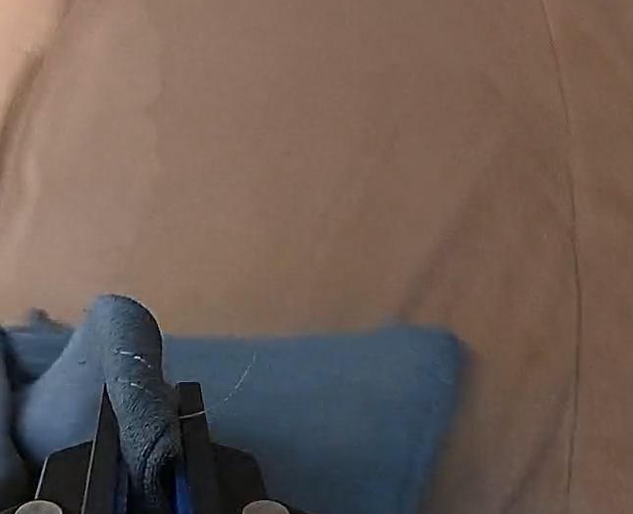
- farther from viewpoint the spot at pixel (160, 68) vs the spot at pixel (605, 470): The spot at pixel (160, 68)
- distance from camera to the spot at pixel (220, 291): 29.6 cm
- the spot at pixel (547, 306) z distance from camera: 22.0 cm
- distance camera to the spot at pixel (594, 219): 22.6 cm
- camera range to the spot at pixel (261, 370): 23.5 cm
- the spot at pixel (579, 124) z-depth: 24.6 cm
